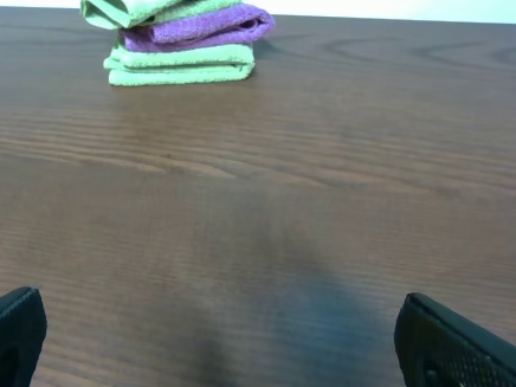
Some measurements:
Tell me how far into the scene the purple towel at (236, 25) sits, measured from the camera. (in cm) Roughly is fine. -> 42 cm
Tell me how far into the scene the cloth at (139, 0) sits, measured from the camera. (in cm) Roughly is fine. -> 35 cm
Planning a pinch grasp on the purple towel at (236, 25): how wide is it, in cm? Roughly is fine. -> 3 cm
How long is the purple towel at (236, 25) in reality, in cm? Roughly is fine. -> 16 cm
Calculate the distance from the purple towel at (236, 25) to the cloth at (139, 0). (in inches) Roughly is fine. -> 4 in
